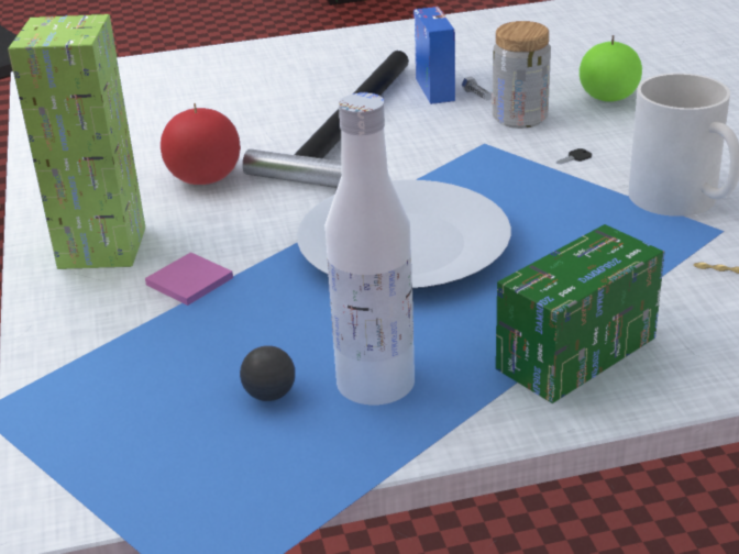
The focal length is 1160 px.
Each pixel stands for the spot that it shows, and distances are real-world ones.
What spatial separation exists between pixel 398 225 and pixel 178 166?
406 millimetres

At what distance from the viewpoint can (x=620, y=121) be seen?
49.38 inches

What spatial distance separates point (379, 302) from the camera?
81.4 cm

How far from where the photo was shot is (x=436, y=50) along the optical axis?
4.198ft

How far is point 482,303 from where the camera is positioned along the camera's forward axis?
0.969m

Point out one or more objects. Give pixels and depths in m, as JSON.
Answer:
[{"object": "jar", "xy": [521, 74], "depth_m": 1.211}, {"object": "box", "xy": [79, 140], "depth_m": 0.976}]

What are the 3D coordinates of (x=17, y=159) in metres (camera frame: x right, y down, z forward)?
(-0.378, -0.126, 1.241)

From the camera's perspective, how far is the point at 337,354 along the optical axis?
85.9cm

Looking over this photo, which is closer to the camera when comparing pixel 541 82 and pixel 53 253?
pixel 53 253

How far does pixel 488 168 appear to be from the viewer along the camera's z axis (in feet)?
3.851

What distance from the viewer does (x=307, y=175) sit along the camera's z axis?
3.767ft

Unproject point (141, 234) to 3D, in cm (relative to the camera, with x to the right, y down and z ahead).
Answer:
(-21.4, -4.0, 108.3)

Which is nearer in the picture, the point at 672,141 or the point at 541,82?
the point at 672,141

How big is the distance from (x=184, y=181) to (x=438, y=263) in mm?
297

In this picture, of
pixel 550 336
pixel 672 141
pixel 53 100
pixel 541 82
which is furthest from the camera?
pixel 541 82

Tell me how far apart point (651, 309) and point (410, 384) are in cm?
19.6

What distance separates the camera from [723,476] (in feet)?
5.522

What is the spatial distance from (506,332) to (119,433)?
0.968 ft
